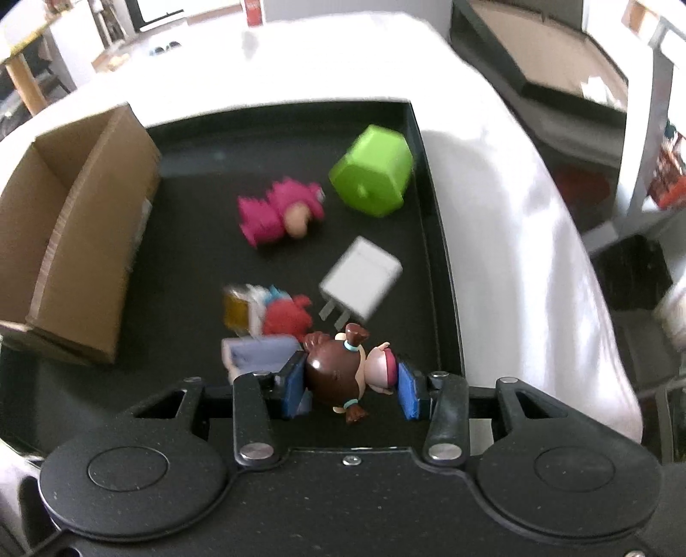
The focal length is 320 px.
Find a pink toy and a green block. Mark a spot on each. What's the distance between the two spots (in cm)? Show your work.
Pink toy: at (289, 205), depth ≈ 20.9 cm
Green block: at (370, 178), depth ≈ 21.0 cm
Difference across the image ≈ 5.8 cm
Depth difference = 21.0 - 20.9 = 0.1 cm
Total distance = √(difference across the image² + depth difference²) = √(5.8² + 0.1²) = 5.8 cm
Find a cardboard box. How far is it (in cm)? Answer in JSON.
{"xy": [77, 264], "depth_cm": 14.2}
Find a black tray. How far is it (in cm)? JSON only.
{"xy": [194, 250], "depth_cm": 22.6}
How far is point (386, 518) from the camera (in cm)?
4.0
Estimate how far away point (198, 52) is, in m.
0.426
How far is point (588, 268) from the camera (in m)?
0.215
